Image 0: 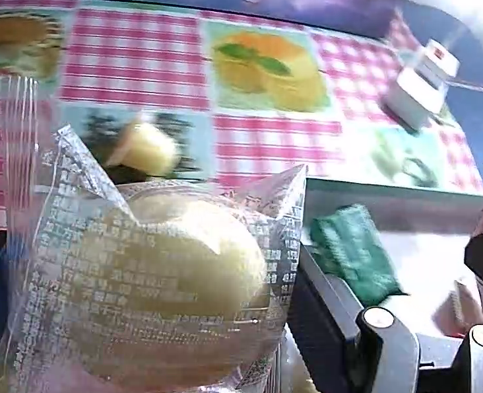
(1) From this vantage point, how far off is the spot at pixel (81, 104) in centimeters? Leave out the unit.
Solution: 28.5
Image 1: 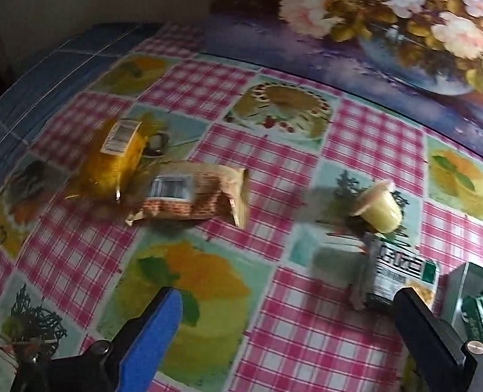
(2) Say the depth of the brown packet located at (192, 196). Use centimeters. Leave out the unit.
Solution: 21.2
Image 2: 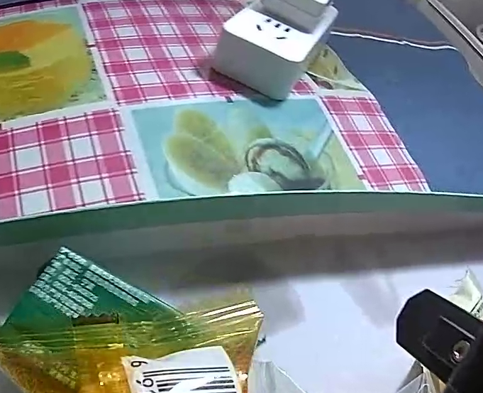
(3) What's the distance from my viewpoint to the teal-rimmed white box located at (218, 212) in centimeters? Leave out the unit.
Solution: 16.5
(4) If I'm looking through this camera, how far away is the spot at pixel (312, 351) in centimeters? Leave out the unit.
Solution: 16.5
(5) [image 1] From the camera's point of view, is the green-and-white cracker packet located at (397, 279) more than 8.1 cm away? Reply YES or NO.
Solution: YES
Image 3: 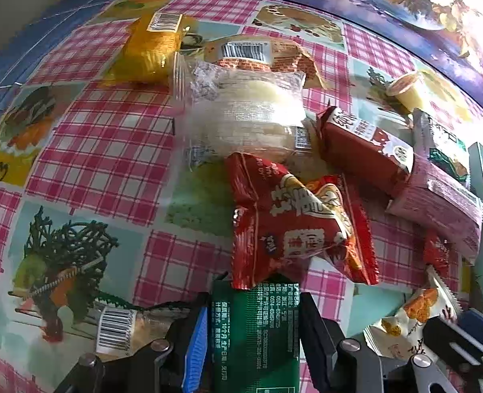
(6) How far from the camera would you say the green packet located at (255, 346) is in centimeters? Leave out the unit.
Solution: 9.1
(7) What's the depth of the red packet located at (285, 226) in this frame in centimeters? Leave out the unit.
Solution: 10.3
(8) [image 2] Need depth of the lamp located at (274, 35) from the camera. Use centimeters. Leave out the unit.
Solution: 24.2
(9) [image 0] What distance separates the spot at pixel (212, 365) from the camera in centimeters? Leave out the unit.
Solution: 9.9
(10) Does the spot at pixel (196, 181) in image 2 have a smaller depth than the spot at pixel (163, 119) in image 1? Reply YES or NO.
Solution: YES
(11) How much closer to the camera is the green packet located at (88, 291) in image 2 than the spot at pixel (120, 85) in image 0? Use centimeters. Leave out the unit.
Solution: 17.5
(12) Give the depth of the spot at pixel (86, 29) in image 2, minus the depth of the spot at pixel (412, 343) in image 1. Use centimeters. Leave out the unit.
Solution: 18.3
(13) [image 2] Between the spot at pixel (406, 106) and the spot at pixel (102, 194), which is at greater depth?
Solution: spot at pixel (406, 106)
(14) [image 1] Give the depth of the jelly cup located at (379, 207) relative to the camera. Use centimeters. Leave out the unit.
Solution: 20.4
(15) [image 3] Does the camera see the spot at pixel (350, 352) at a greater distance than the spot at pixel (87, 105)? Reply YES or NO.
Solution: NO
